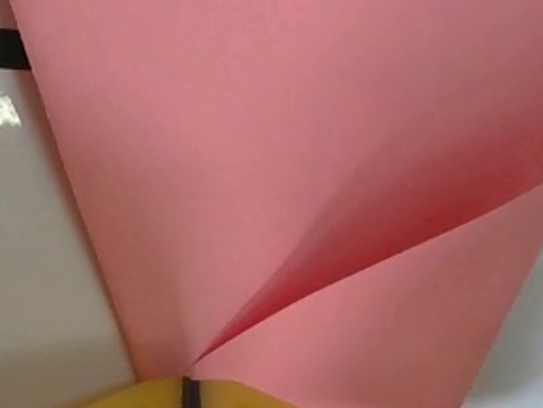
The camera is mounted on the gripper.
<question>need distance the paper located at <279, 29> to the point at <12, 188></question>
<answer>Roughly 0.042 m.</answer>
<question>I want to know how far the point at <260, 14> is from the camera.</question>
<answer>Roughly 0.095 m.</answer>
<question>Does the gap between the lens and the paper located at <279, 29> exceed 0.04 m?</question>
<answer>Yes.</answer>
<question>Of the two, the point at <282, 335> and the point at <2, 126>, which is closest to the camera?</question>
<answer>The point at <2, 126>.</answer>
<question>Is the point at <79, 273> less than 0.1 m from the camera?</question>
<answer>Yes.</answer>
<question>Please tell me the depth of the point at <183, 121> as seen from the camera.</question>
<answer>Roughly 0.087 m.</answer>
